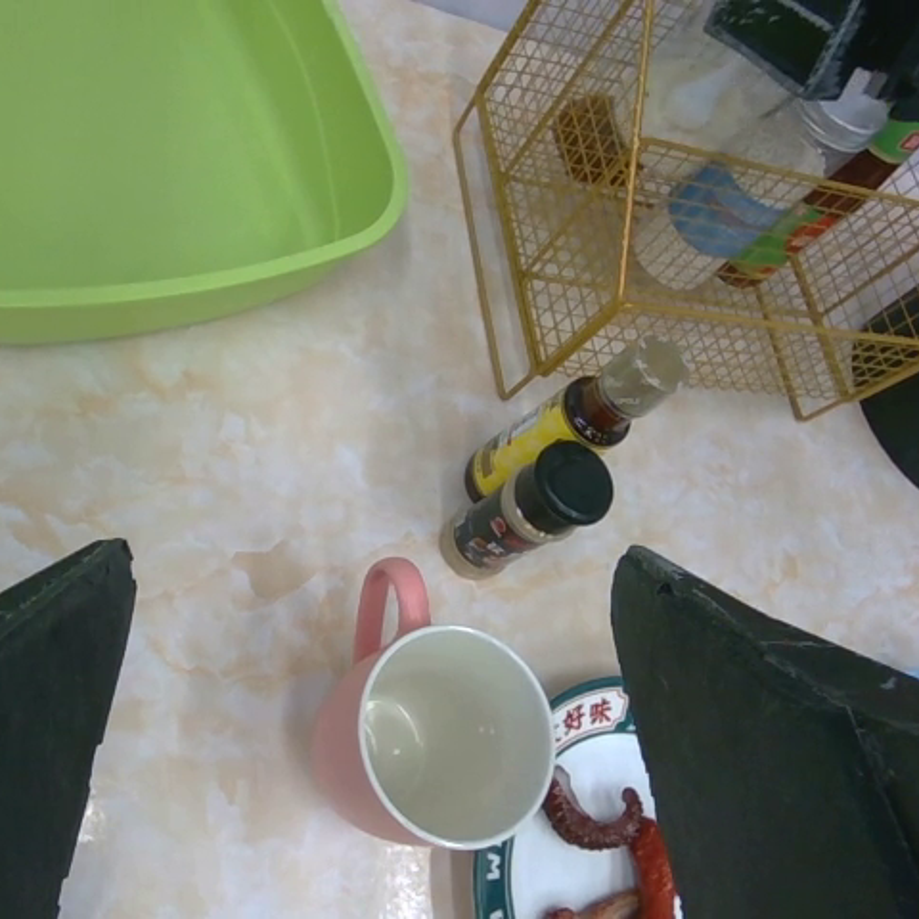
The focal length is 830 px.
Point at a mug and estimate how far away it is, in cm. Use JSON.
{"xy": [431, 741], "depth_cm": 38.5}
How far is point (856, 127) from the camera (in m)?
0.43
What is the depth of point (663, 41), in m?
0.47
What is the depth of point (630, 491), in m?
0.52
